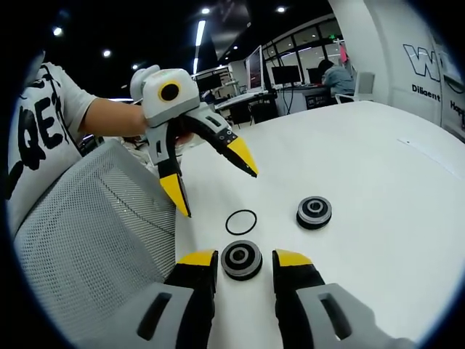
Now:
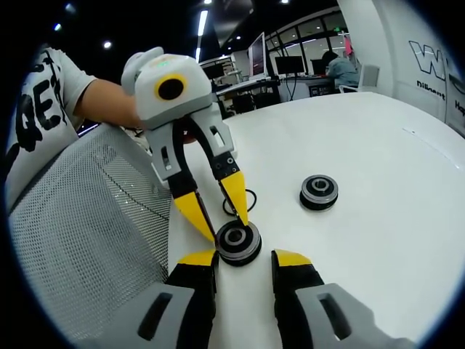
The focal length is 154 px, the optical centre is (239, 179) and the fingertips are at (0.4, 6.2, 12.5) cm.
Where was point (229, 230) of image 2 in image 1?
[234, 249]
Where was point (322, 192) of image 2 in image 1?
[316, 213]
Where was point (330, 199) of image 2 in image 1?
[324, 219]
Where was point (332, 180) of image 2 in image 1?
[326, 201]
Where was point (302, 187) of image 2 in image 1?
[298, 209]
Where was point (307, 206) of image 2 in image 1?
[303, 226]
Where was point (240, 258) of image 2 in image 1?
[243, 275]
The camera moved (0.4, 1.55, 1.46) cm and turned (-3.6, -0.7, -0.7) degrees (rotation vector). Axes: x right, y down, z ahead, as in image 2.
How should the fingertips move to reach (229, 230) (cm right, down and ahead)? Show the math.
In image 1: (234, 249)
Lens distortion: small
With the camera's turn undone = (234, 249) rotated by (3.6, 0.7, 0.7) degrees = (235, 238)
Parallax in y = 238 − 230 = 8 px, too small to triangulate
Depth by eye ≈ 13.4 cm
Right of the camera ≈ -0.8 cm
Down from the camera ≈ 4.6 cm
From the fingertips = (right, down, depth) − fingertips = (-0.8, 4.6, 13.4) − (0.4, 6.2, 12.5) = (-1.2, -1.6, 0.9) cm
Would closing now pinch that exact spot? maybe
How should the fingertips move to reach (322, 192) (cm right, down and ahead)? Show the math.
In image 1: (316, 213)
Lens distortion: too large to triangulate
Depth by eye ≈ 13.9 cm
Right of the camera ≈ 8.3 cm
Down from the camera ≈ 1.3 cm
From the fingertips = (right, down, depth) − fingertips = (8.3, 1.3, 13.9) − (0.4, 6.2, 12.5) = (7.9, -4.9, 1.4) cm
Would closing now pinch that exact spot? no
